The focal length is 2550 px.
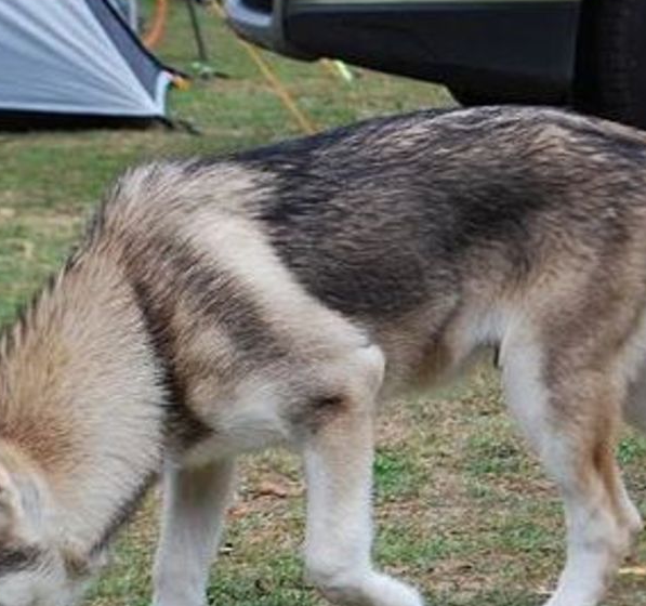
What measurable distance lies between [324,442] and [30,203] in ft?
18.0

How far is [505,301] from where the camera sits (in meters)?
4.99

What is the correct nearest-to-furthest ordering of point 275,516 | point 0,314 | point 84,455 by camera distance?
point 84,455 < point 275,516 < point 0,314

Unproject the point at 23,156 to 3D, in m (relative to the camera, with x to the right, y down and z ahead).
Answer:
(-1.33, -0.65, 11.39)

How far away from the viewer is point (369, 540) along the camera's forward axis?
4.83m

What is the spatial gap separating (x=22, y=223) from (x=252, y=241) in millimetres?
4887

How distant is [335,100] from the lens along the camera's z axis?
13.0 metres

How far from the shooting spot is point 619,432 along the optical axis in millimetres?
5085

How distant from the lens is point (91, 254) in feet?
16.1

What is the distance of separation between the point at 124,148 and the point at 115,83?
584 mm

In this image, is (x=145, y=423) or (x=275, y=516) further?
(x=275, y=516)

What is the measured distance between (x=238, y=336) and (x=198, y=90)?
353 inches

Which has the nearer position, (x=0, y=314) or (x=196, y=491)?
(x=196, y=491)

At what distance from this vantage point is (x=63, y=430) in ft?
15.6

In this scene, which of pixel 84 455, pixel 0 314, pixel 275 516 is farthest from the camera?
pixel 0 314

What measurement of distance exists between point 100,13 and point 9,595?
7641 mm

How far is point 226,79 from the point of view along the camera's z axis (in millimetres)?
14205

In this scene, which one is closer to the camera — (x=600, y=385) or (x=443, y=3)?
(x=600, y=385)

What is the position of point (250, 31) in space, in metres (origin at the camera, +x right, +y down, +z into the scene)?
(-0.27, -1.01, 9.60)

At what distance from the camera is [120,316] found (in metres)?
4.81

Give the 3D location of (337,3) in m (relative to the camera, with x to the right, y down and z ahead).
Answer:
(0.05, -1.03, 8.87)

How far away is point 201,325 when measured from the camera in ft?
15.7

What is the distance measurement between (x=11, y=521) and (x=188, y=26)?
13.1 meters
